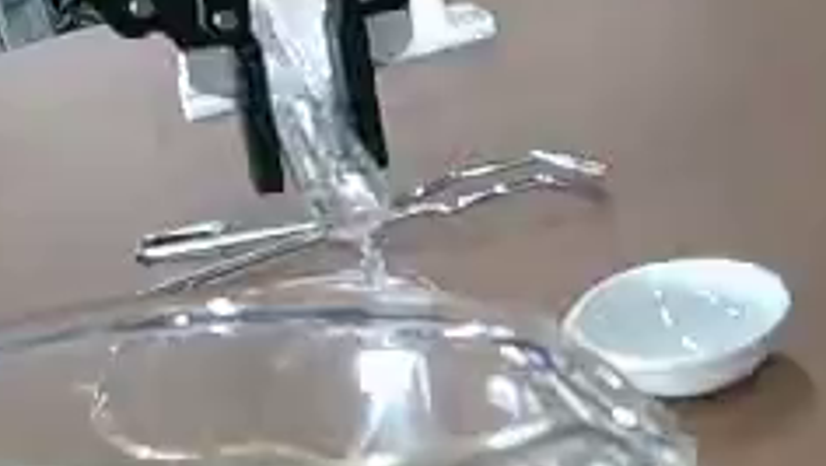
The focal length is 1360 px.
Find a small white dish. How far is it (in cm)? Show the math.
Position in the image: (691, 327)
Endpoints: (568, 329), (782, 329)
Apparent size = 782 - 568 = 214 px
Real size ≈ 6.5 cm
Depth = focal length * real size / apparent size = 1360 * 6.5 / 214 = 41.3 cm
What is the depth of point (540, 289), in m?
0.518
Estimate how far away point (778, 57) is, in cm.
71.9
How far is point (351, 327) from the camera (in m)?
0.192
